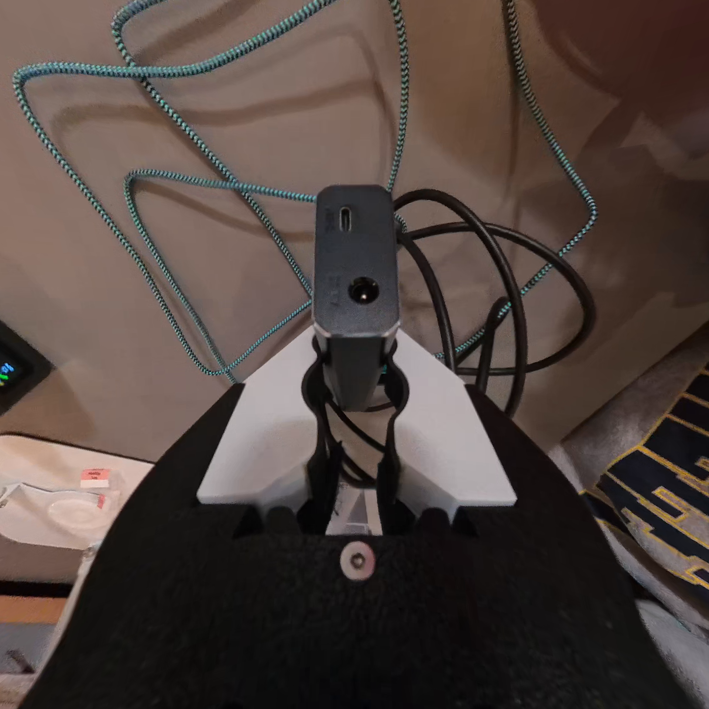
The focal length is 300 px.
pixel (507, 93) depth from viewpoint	16.0 cm
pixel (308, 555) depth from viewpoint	5.0 cm
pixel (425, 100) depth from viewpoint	15.9 cm
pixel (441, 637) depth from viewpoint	4.2 cm
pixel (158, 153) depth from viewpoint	16.3 cm
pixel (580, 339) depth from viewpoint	21.1 cm
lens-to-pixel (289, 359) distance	10.6 cm
